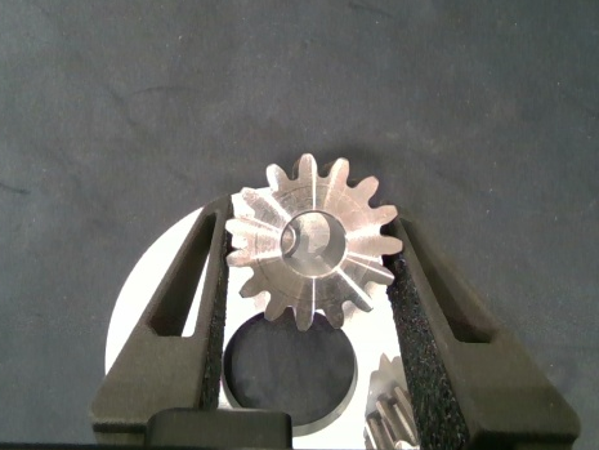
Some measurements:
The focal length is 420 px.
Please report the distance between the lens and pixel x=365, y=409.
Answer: 0.161 meters
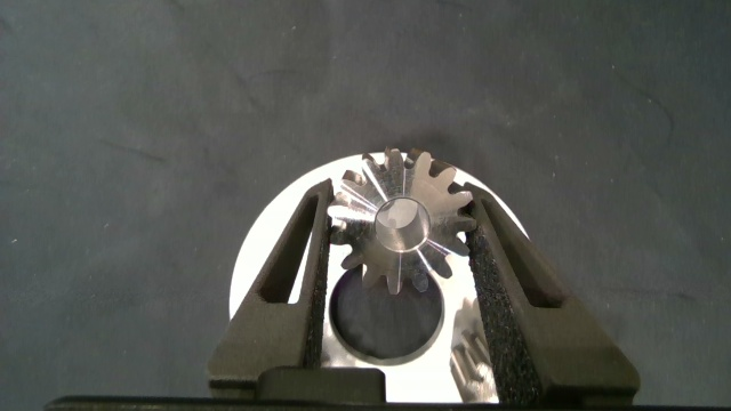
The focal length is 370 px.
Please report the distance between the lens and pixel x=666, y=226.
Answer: 0.167 meters
